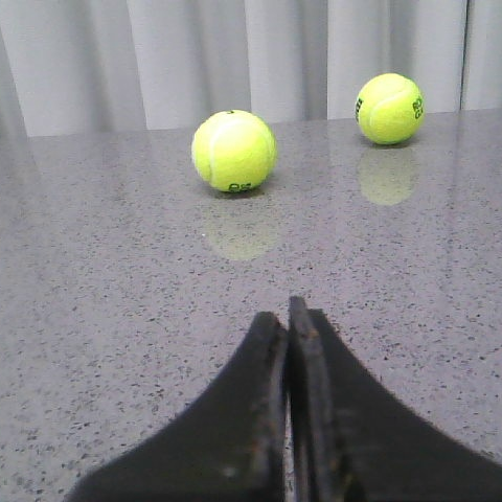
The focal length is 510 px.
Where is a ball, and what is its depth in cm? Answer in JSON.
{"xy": [233, 149], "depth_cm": 41.4}
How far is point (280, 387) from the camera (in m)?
0.094
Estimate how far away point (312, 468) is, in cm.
8.1
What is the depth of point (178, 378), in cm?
23.3
